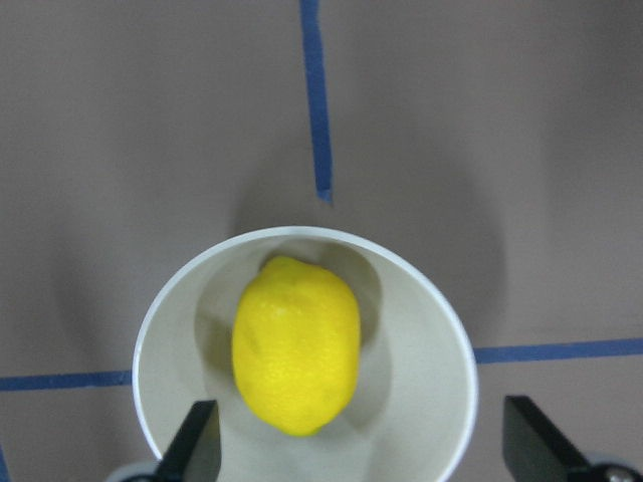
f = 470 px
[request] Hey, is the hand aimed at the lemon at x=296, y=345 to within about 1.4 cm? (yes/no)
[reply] No.
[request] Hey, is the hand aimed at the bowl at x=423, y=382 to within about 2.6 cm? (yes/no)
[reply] No.
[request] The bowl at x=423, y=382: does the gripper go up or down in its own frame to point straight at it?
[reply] Down.
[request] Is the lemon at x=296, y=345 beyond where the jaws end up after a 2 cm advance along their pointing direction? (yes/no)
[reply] Yes.
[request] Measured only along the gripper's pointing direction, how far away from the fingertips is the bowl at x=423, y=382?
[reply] About 7.5 cm.
